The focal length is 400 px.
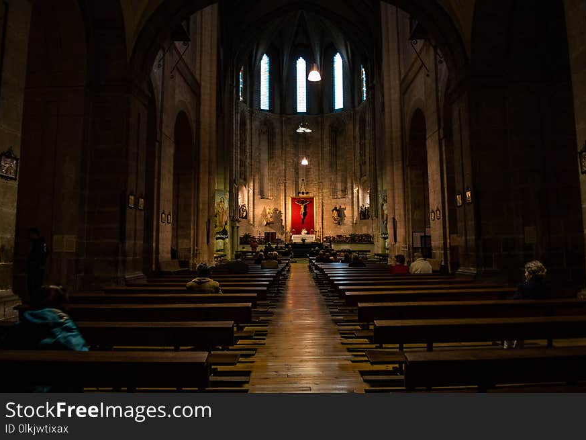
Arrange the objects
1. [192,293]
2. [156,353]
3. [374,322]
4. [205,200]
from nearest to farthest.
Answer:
[156,353]
[374,322]
[192,293]
[205,200]

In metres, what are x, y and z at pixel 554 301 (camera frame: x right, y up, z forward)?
(2.73, -0.86, 4.13)

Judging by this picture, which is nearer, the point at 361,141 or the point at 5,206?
the point at 5,206

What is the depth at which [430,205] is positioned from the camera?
13559mm

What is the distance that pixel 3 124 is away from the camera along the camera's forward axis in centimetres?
462

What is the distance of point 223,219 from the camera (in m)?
19.2

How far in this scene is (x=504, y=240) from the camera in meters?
8.31

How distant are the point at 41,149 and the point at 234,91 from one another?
18829 millimetres

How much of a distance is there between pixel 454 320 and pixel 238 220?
2215cm

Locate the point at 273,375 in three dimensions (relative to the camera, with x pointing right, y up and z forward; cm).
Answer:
(-18, -144, 366)

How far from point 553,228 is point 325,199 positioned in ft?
84.4

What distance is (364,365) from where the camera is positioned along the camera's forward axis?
12.8 feet

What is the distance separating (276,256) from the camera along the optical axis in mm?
16610

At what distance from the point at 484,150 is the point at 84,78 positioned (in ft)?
28.3

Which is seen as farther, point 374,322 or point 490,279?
point 490,279

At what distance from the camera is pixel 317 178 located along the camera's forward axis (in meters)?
33.8

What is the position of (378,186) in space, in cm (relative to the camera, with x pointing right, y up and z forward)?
(484, 189, 2228)

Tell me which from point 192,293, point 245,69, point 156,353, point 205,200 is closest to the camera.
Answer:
point 156,353

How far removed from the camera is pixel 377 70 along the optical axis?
73.6 feet

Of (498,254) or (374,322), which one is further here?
(498,254)

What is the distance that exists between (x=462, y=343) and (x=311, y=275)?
1047 centimetres

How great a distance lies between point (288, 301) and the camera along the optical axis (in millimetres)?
8547
